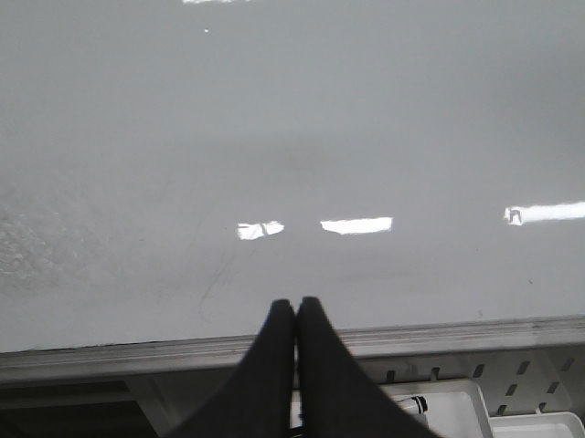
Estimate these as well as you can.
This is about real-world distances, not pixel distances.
direct distance pixel x=451, y=272–pixel x=14, y=38: 32.1 cm
pixel x=451, y=272 depth from viewpoint: 29.5 cm
pixel x=396, y=26 distance from viewpoint: 29.0 cm
Distance (pixel x=135, y=328, pixel x=396, y=26): 26.2 cm
estimated depth of pixel x=249, y=239: 29.5 cm
pixel x=135, y=328 camera depth: 29.9 cm
line length pixel x=183, y=134 to pixel x=524, y=109: 22.2 cm
